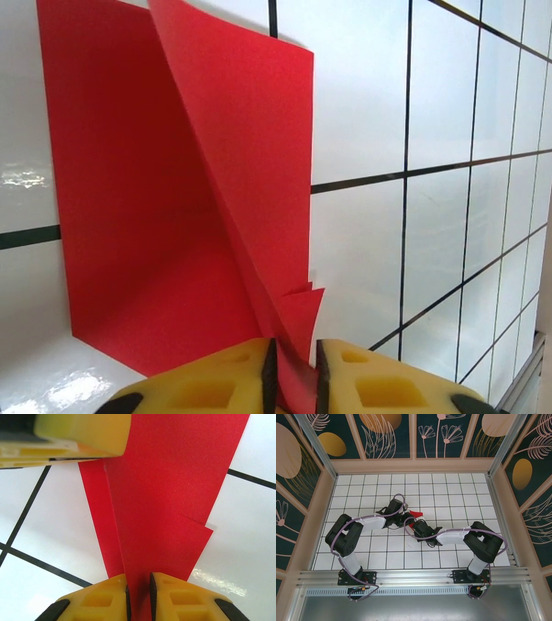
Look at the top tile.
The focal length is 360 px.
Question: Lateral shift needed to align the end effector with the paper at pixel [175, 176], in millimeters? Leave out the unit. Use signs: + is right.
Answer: -38

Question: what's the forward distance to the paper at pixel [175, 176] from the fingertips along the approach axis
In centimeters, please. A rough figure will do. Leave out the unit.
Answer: 4

